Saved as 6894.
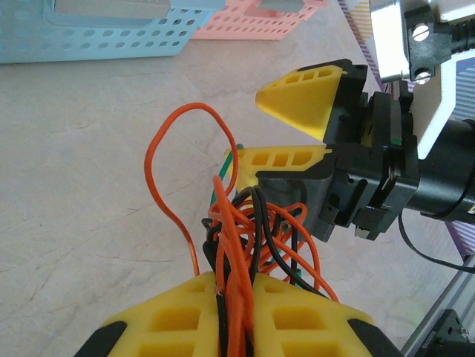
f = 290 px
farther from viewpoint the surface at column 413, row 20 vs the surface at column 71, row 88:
the surface at column 71, row 88
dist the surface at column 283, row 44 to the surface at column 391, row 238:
34.0 cm
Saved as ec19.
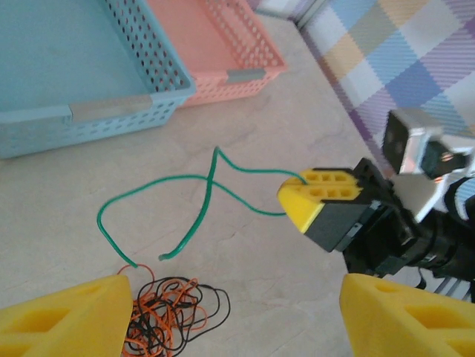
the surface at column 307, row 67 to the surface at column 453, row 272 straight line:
56.4 cm
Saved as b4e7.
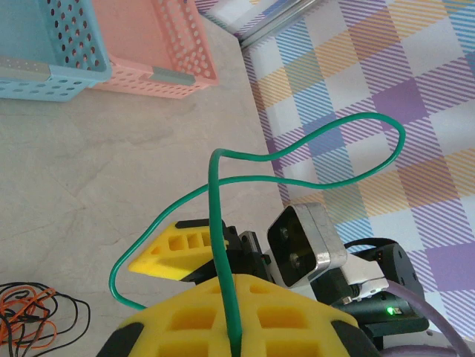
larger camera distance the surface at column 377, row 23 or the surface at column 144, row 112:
the surface at column 377, row 23
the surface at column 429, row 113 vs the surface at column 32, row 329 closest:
the surface at column 32, row 329
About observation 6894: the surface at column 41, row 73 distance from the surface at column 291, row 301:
25.7 cm
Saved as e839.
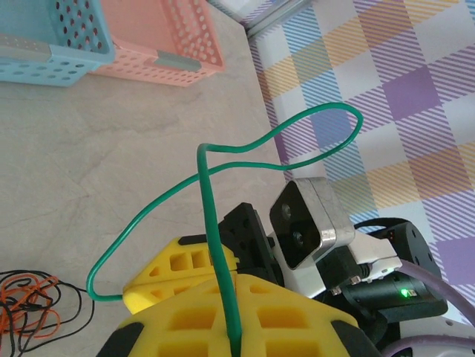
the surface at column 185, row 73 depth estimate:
43.5 cm
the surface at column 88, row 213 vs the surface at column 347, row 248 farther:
the surface at column 88, row 213
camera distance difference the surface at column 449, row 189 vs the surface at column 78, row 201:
26.3 cm
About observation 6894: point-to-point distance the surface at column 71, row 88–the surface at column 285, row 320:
24.9 cm
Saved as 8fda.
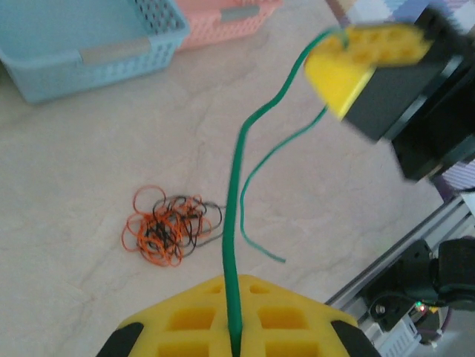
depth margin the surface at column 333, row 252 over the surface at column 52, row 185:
13.3 cm
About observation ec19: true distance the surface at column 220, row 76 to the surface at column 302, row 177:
20.1 cm
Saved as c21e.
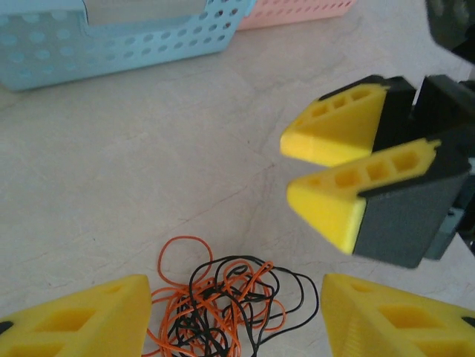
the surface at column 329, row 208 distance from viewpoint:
12.3 cm
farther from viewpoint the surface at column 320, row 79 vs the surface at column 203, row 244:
the surface at column 320, row 79
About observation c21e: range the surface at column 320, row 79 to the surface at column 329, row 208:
25.4 cm
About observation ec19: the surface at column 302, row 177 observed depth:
24.4 cm
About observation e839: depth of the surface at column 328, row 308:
6.9 cm
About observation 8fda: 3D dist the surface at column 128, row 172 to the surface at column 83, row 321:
16.8 cm
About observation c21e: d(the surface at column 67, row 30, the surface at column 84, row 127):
7.0 cm
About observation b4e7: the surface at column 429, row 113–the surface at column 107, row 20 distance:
62.3 cm
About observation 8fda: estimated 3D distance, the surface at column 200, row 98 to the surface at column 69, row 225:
25.1 cm
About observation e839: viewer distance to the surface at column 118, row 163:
35.8 cm
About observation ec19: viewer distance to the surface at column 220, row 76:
37.6 cm
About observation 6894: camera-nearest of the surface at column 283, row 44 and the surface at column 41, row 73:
the surface at column 41, row 73
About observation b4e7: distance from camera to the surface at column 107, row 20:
42.7 cm
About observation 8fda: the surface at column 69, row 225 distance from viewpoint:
31.2 cm
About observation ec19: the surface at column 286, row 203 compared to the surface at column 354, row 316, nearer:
the surface at column 354, row 316
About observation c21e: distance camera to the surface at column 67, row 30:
17.8 cm
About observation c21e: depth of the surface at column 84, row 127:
22.2 cm
